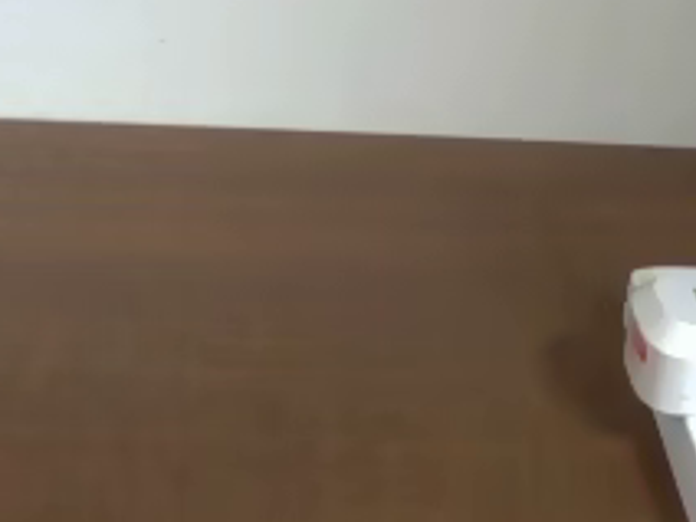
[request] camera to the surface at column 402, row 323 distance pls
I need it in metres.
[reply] Roughly 0.454 m
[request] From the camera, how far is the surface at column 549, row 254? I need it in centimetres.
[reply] Roughly 51.0 cm
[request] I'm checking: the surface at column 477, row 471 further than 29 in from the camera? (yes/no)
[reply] No
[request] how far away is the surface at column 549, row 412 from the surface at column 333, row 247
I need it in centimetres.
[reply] Roughly 15.0 cm
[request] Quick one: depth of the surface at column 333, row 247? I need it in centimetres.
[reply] Roughly 51.0 cm
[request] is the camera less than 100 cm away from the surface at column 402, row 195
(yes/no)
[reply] Yes
